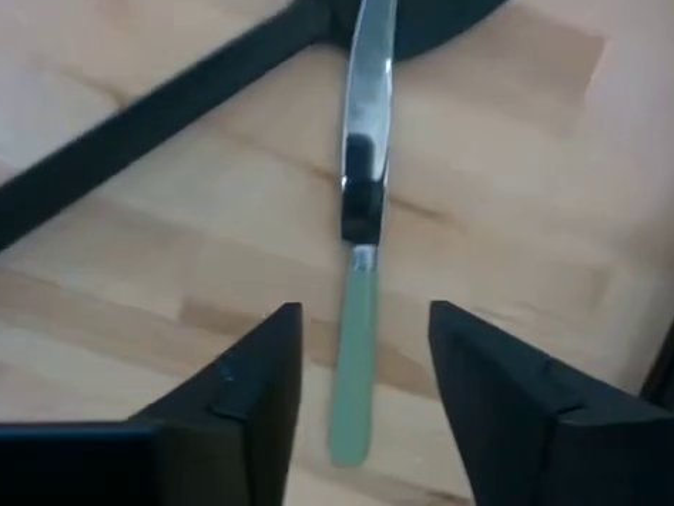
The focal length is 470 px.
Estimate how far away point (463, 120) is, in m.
0.196
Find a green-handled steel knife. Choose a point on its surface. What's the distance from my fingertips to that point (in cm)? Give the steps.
Where the fingertips would meet: at (377, 325), depth: about 10.9 cm
Green-handled steel knife: at (359, 250), depth: about 20.2 cm
Forward = object depth - fingertip depth = 20.2 - 10.9 = 9.3 cm
Right of the fingertips: about 0.1 cm
Down from the fingertips: about -1.7 cm
Distance = sqrt(forward^2 + right^2 + down^2) = sqrt(9.3^2 + 0.1^2 + (-1.7)^2) = 9.5 cm
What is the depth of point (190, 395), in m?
0.064
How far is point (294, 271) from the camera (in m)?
0.206
